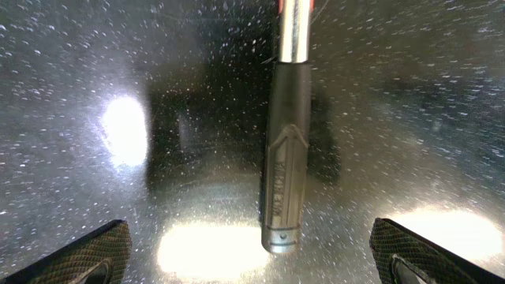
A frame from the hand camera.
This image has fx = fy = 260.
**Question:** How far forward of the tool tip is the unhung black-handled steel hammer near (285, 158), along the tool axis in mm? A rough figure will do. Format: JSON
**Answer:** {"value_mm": 10}

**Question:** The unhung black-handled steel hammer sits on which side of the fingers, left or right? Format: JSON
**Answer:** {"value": "right"}

